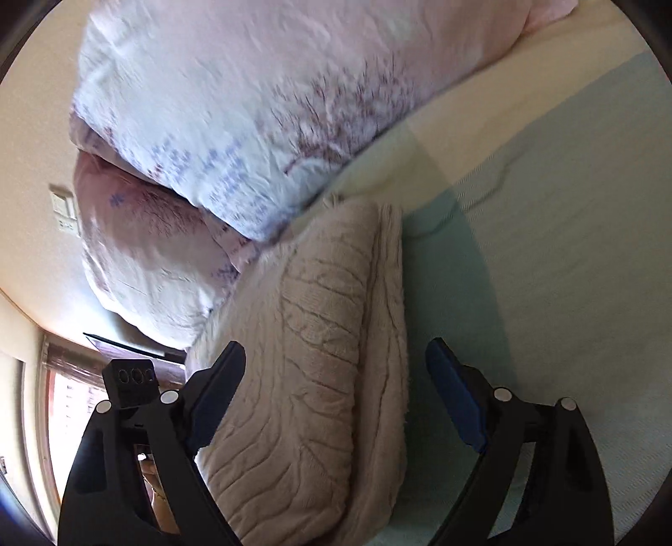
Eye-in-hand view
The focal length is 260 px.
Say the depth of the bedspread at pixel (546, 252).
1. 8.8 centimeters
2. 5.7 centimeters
1
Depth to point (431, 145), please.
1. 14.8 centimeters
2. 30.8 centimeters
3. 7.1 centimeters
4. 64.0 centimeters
1
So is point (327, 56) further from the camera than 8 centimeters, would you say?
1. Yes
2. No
1
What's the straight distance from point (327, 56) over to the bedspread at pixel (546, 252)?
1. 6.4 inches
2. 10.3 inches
1
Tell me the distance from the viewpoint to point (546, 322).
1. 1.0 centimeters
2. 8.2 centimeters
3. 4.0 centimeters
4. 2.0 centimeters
2
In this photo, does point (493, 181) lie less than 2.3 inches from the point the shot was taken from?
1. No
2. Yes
1
